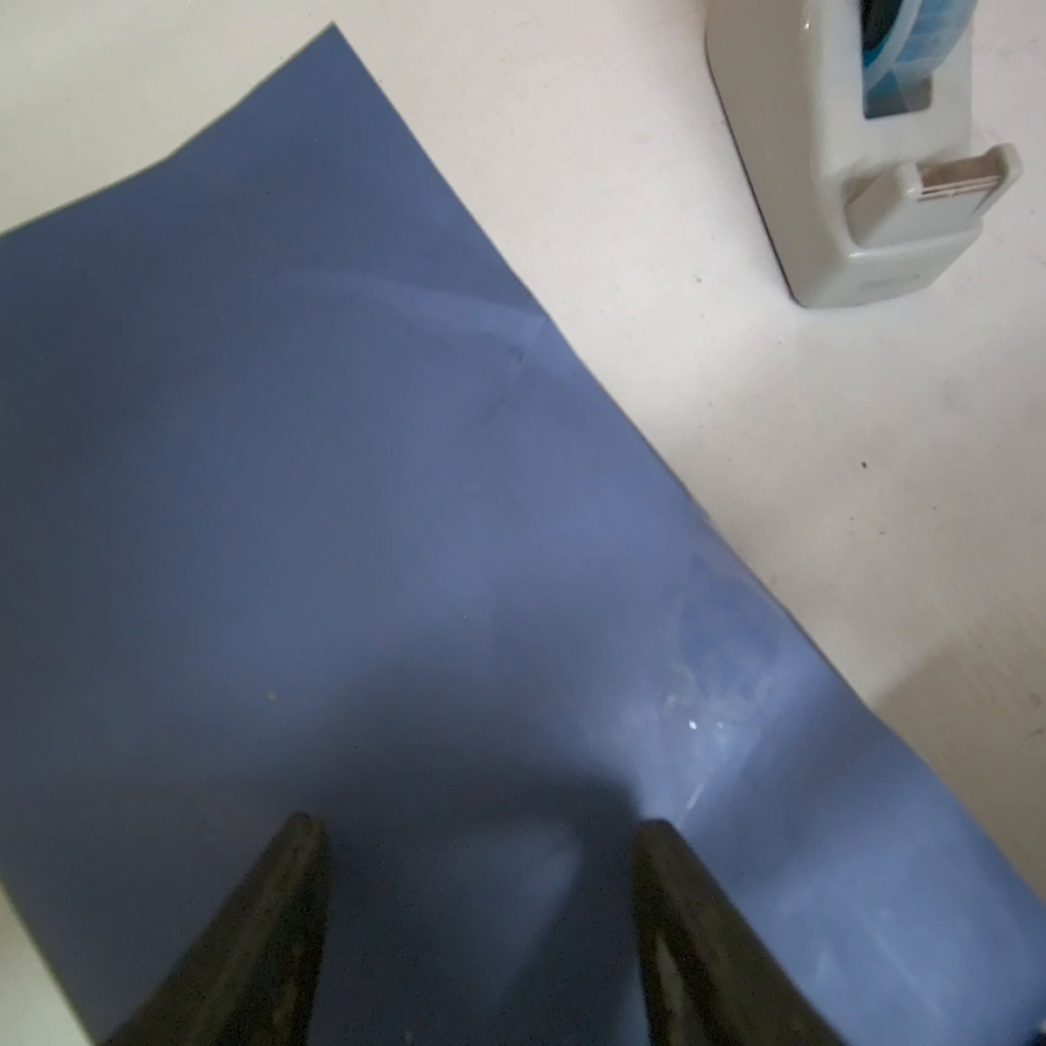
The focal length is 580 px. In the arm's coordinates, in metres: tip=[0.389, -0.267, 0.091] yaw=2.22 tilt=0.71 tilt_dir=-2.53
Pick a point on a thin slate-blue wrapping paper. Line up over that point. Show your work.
Thin slate-blue wrapping paper: pixel (291, 546)
Where the gripper would land: (469, 778)
Gap right in the picture ≈ -0.032 m
Gap up in the picture ≈ 0.047 m
Picture right, in the arm's axes = (cos(yaw), sin(yaw)) = (cos(2.22), sin(2.22)) = (-0.605, 0.797)
Picture up, in the arm's axes = (-sin(yaw), cos(yaw)) = (-0.797, -0.605)
Move = gap right × picture right + gap up × picture up = -0.032 × (-0.605, 0.797) + 0.047 × (-0.797, -0.605) = (-0.018, -0.054) m
Goal = tip + move = (0.389, -0.267) + (-0.018, -0.054) = (0.371, -0.321) m
Length of the move = √((-0.018)² + (-0.054)²) = 0.057 m
Already lined up (within 0.02 m)? 0.057 ≥ 0.02, so no
